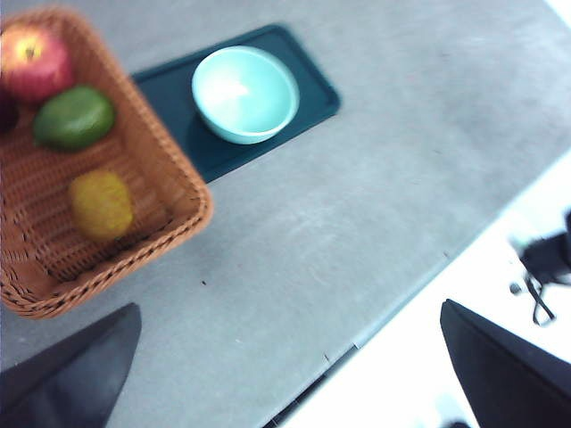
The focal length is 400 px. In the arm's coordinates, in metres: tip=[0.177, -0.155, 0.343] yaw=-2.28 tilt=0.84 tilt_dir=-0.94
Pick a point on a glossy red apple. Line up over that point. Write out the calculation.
Glossy red apple: at (35, 61)
Spot straight below the gripper: (215, 384)
Gap right in the image ≈ -0.201 m
Gap up in the image ≈ 0.278 m
Image right, in the arm's axes = (cos(yaw), sin(yaw)) = (cos(-2.28), sin(-2.28)) = (-0.651, -0.759)
Image up, in the arm's axes = (-sin(yaw), cos(yaw)) = (0.759, -0.651)
Move = gap right × image right + gap up × image up = -0.201 × (-0.651, -0.759) + 0.278 × (0.759, -0.651) = (0.342, -0.028) m
New position = tip + move = (0.177, -0.155) + (0.342, -0.028) = (0.519, -0.183) m
Distance to move = √(0.342² + (-0.028)²) = 0.343 m
Lined up before the move (within 0.02 m)? 0.343 ≥ 0.02, so no
